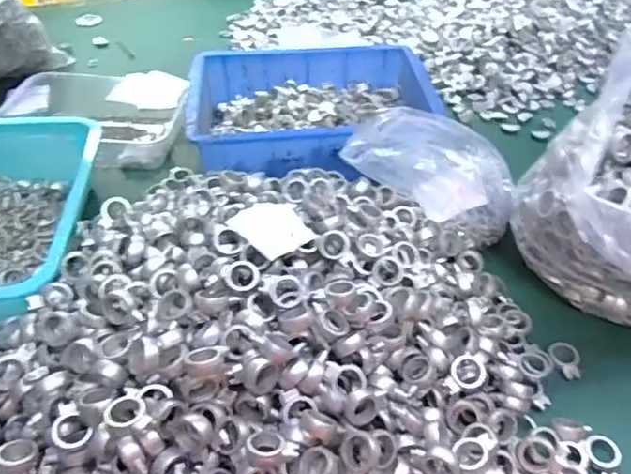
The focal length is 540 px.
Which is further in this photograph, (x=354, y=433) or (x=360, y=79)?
(x=360, y=79)

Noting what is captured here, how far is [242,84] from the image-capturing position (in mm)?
751

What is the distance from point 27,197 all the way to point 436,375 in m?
0.489

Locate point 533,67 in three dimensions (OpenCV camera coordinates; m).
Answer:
(0.334, -0.260, 0.814)

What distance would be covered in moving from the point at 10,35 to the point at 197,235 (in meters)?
0.502

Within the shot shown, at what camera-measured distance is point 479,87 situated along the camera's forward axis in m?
0.806

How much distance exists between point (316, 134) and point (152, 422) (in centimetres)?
37.0

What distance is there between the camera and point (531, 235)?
1.551 feet

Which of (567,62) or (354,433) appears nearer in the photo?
(354,433)

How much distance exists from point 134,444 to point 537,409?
1.042 ft

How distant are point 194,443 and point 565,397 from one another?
30.7 cm

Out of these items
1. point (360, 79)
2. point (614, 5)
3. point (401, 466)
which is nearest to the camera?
point (401, 466)

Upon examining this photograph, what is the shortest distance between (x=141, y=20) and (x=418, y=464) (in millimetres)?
896

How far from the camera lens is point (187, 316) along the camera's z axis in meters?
0.418

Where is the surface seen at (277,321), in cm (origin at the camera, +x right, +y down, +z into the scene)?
(-3.0, 6.7, 42.8)

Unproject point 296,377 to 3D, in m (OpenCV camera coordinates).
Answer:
(-0.013, 0.102, 0.395)

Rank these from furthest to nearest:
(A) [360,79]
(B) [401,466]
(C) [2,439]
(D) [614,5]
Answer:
(D) [614,5] → (A) [360,79] → (C) [2,439] → (B) [401,466]

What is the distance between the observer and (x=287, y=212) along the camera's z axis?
479 millimetres

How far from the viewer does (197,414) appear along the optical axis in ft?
1.223

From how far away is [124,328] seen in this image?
432mm

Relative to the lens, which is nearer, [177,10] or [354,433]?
[354,433]

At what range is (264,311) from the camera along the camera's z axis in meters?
0.441

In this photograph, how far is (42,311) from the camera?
44.7cm
